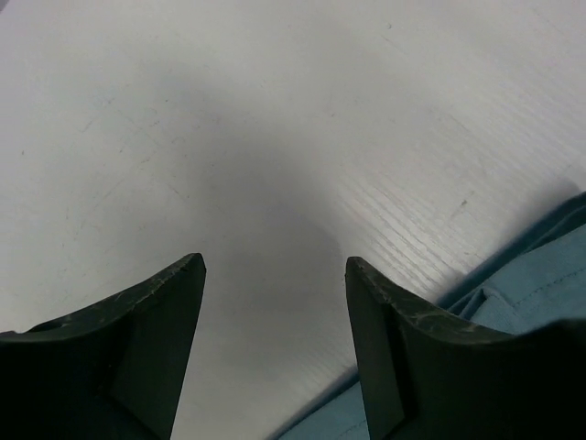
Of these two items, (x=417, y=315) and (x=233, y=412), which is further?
(x=233, y=412)

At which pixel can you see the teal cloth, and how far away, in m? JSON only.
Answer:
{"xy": [540, 285], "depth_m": 0.148}

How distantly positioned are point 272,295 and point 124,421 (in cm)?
9.0

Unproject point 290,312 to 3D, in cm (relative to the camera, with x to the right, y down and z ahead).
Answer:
(0.2, 4.1, 16.5)

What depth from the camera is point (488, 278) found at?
0.514 feet

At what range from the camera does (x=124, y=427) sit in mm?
84

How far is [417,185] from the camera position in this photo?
15.8 centimetres

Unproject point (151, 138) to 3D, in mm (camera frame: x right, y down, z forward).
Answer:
(-63, -39, 167)

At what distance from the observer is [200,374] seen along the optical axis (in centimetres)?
17.0

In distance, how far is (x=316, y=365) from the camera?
165mm

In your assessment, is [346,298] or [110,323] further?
[346,298]

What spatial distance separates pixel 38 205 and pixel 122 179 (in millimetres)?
45

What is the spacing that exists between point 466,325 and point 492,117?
0.114 m

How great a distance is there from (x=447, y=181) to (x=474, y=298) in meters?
0.052

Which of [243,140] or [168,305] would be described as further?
[243,140]

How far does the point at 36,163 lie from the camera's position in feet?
0.566

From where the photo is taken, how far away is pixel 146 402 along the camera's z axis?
9.3cm

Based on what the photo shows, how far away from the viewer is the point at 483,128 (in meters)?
0.155
